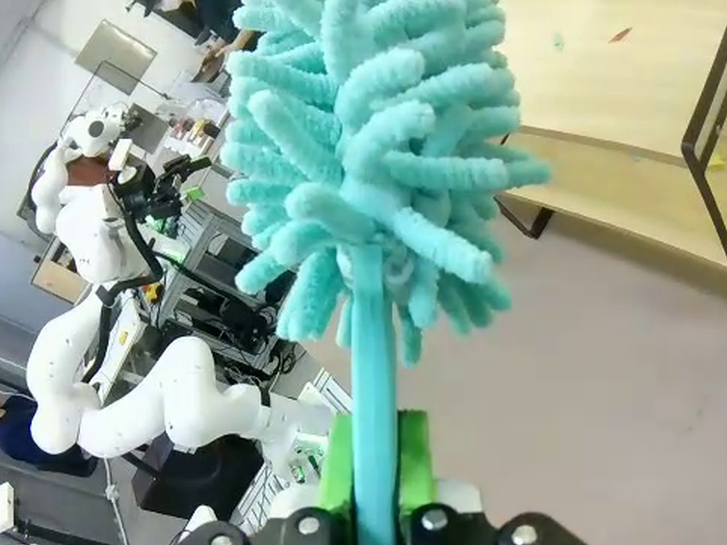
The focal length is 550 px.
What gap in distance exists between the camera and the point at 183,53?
6.226 meters

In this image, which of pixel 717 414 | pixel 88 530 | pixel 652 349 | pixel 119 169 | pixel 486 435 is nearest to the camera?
pixel 717 414

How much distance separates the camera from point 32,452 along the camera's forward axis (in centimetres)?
270.9

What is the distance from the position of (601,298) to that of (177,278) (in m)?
2.090

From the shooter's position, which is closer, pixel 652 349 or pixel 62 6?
pixel 652 349

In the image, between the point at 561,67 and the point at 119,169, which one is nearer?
the point at 561,67

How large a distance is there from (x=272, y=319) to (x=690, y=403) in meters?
2.326

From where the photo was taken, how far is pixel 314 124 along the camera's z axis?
4.52 inches

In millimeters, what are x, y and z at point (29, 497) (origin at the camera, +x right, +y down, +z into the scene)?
(-2724, 1789, 3587)

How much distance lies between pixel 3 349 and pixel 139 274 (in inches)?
220.79

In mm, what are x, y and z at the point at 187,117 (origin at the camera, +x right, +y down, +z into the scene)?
(-980, -875, 2871)

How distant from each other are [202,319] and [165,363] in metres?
2.001

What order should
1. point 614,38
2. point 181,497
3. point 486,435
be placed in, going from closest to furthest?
point 614,38, point 486,435, point 181,497

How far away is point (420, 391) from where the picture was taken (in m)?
0.889

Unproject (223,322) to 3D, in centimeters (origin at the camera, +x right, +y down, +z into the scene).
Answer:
(-77.3, 27.2, 295.1)

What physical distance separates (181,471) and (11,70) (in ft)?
18.043

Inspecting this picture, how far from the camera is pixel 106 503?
397.0 cm

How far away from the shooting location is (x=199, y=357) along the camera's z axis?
107.6 centimetres

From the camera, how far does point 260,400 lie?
1114 mm

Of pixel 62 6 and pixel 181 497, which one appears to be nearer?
pixel 181 497

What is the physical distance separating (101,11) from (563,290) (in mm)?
6713

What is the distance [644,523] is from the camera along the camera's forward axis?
0.533 m

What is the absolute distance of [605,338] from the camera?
684 millimetres
